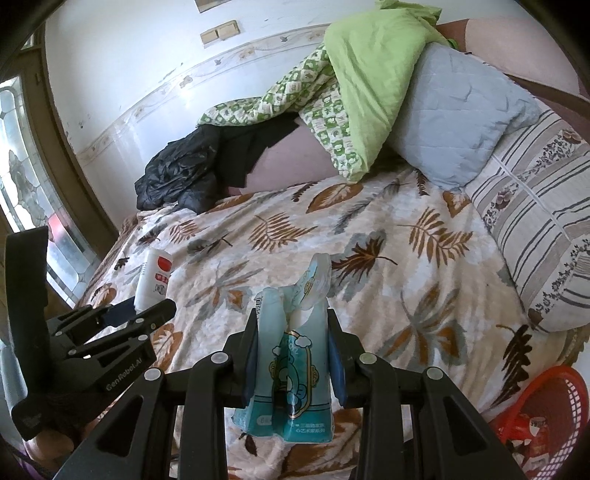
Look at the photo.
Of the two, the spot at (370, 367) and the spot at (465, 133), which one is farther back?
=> The spot at (465, 133)
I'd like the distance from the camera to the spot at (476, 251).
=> 11.8 in
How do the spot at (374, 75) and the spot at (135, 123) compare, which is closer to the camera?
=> The spot at (374, 75)
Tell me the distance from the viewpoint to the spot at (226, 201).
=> 28.9 in
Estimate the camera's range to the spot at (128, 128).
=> 32.1 in
